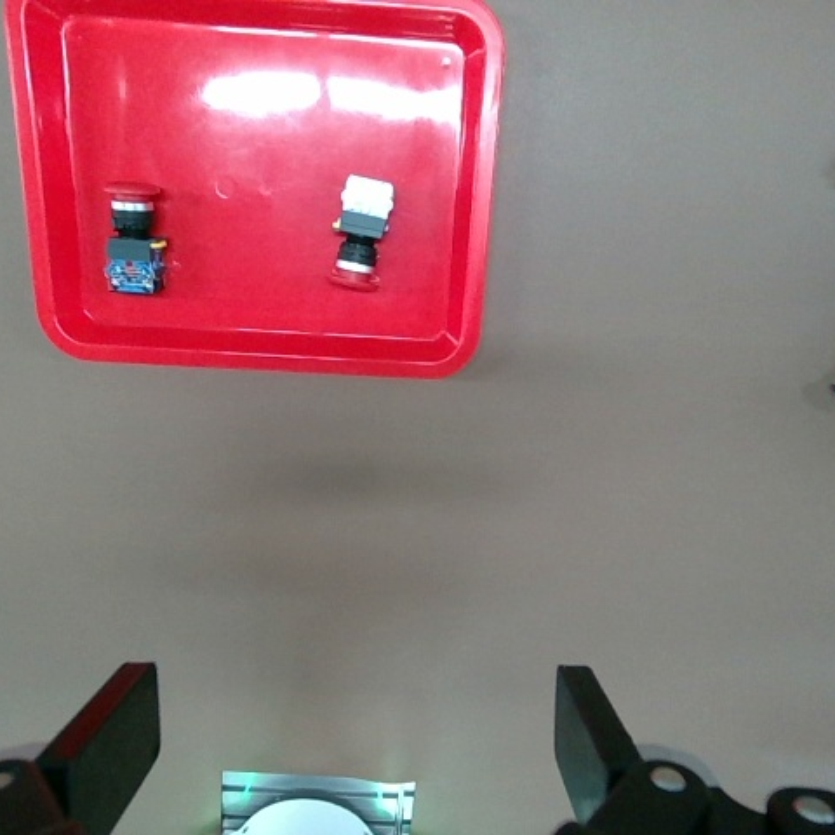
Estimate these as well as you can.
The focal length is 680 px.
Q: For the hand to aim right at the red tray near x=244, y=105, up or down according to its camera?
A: Up.
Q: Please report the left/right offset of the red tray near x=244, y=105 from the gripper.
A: Left: 10.4 centimetres.
